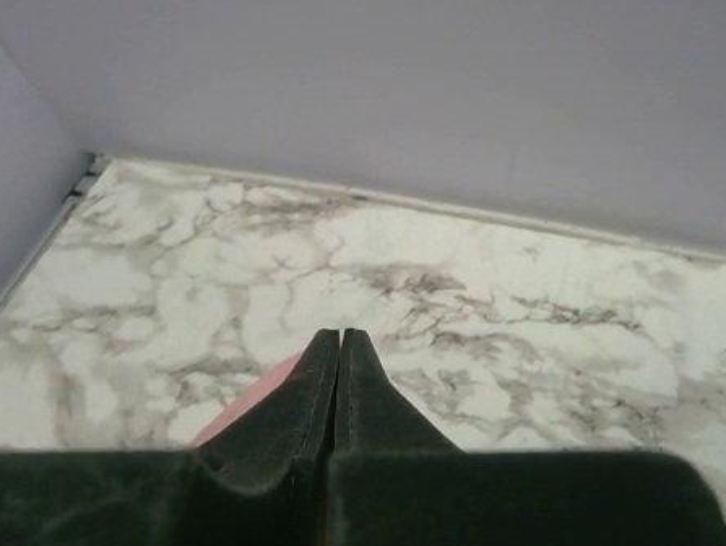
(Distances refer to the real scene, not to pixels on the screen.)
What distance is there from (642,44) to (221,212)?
0.419 metres

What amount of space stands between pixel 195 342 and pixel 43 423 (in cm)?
14.7

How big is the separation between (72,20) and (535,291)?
0.481 m

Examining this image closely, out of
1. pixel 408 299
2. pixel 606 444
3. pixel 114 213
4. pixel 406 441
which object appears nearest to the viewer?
pixel 406 441

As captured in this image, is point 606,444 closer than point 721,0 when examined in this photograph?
No

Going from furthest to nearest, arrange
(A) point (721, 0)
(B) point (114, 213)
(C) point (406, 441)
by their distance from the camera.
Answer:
(B) point (114, 213), (A) point (721, 0), (C) point (406, 441)

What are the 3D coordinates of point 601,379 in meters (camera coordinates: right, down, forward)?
(0.180, 0.080, 0.478)

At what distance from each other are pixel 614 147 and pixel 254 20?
297 millimetres

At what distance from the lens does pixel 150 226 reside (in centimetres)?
66.1

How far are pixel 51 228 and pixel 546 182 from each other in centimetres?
52.7

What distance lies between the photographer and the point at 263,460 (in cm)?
7.7

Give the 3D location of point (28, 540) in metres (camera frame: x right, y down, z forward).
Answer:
(-0.017, 0.013, 0.032)

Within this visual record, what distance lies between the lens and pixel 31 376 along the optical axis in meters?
0.585

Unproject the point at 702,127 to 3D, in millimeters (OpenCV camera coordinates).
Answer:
(235, -101, 434)

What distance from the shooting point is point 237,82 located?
56.9 cm

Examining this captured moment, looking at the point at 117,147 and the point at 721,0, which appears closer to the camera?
the point at 721,0

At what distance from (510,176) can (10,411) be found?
0.487 meters

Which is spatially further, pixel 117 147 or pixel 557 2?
pixel 117 147

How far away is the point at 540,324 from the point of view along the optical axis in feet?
1.687

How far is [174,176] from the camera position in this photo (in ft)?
2.289

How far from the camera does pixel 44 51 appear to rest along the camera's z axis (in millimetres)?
633

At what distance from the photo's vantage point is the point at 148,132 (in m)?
0.692

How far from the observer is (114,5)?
1.776ft
